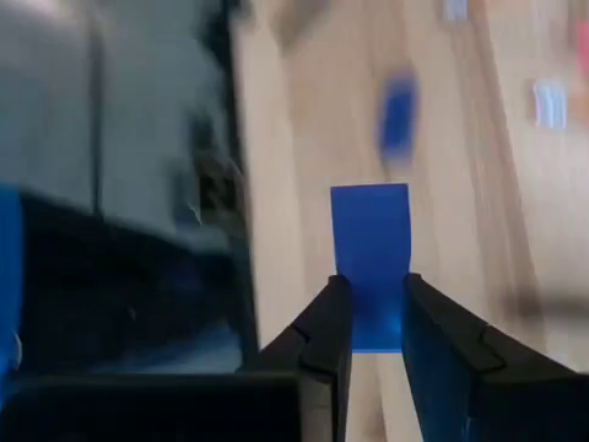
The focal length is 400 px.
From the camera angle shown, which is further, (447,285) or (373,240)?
(447,285)

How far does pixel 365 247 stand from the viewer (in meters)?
0.098

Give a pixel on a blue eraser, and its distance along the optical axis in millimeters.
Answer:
(369, 251), 98 millimeters

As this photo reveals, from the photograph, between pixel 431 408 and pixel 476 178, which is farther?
pixel 476 178

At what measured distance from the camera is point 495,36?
0.682ft

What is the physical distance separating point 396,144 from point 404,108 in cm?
2.2

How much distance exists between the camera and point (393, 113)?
24.0 centimetres

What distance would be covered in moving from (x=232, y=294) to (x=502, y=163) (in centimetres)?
20.9

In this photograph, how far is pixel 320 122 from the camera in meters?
0.272

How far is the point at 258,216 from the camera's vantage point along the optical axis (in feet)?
0.979

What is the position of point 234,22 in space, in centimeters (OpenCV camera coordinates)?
(-4.7, -16.0, 32.7)

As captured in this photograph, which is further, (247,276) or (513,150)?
(247,276)

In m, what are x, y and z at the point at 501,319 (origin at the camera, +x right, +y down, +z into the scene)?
(0.107, 0.051, 0.195)

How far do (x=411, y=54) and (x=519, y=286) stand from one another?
0.488 ft

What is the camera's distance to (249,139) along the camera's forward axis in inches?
12.18

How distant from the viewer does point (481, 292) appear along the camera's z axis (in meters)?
0.202

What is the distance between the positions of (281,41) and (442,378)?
0.283m

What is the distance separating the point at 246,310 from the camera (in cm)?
29.9
